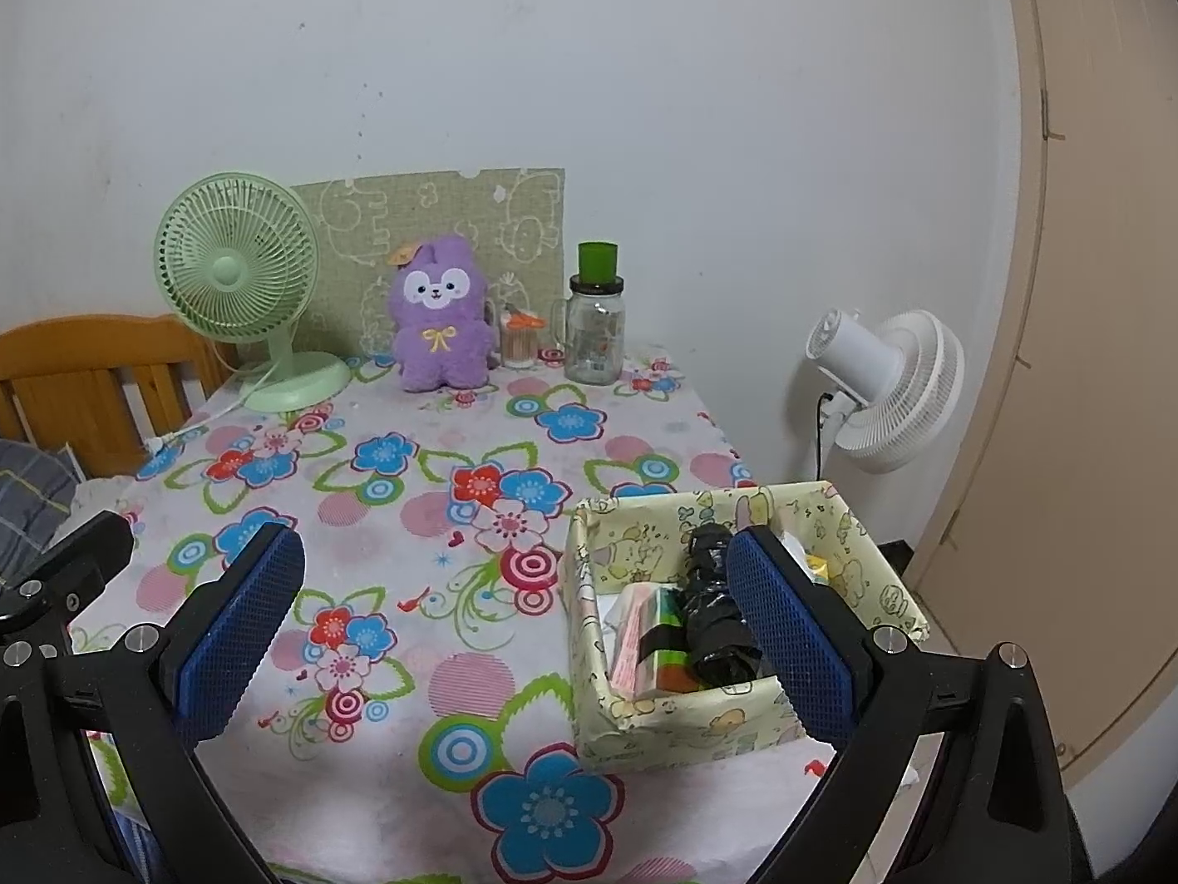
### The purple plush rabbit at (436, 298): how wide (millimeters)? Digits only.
125

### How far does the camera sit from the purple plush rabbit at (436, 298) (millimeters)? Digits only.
689

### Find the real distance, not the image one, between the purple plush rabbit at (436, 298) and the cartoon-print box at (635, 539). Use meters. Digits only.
0.460

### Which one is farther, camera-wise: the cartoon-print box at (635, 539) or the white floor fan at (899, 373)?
white floor fan

